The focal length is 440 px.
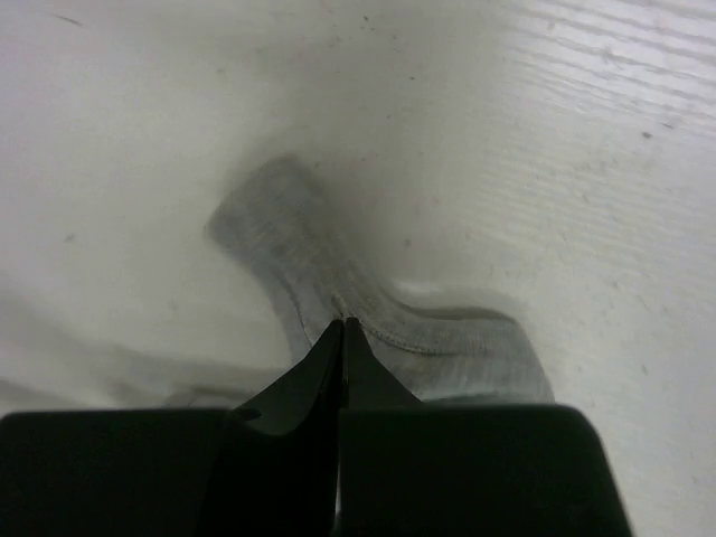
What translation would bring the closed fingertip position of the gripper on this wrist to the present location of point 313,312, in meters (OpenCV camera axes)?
(-0.013, -0.003, 0.025)

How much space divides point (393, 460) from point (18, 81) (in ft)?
0.673

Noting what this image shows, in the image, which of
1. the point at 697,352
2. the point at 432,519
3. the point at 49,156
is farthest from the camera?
the point at 49,156

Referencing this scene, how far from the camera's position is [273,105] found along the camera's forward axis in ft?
0.478

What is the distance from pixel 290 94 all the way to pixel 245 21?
0.025 m

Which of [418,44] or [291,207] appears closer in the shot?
[418,44]

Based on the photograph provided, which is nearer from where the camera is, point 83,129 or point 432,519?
point 432,519

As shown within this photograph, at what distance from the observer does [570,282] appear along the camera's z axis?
148 mm

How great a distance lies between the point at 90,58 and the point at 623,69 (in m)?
0.172

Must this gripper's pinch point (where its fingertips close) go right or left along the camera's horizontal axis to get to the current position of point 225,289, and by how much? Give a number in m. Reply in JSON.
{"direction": "left", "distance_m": 0.051}

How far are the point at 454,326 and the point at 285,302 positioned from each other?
0.067 m

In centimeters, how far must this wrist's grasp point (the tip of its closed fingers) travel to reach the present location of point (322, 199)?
4.6

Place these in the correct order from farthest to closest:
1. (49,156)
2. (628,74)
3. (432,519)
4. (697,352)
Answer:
(49,156), (697,352), (628,74), (432,519)

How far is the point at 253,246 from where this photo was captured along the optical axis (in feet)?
0.560

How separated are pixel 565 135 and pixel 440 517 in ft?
0.421

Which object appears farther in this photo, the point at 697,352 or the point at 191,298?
the point at 191,298

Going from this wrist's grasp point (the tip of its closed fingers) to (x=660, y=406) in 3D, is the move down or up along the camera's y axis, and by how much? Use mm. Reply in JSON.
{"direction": "down", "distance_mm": 30}

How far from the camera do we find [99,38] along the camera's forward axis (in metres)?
0.150

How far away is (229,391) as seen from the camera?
0.208 m

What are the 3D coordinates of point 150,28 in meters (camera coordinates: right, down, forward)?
(-0.069, -0.081, 0.144)

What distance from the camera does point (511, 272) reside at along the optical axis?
0.151 meters

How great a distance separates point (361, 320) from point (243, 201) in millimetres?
63

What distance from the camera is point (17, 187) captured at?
18.6cm

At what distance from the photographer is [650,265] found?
5.50 inches

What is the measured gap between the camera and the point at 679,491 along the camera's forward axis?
0.572 ft

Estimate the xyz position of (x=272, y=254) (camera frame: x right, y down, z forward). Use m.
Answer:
(-0.034, -0.007, 0.170)

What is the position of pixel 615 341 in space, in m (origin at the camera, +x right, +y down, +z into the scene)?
(0.090, 0.024, 0.154)
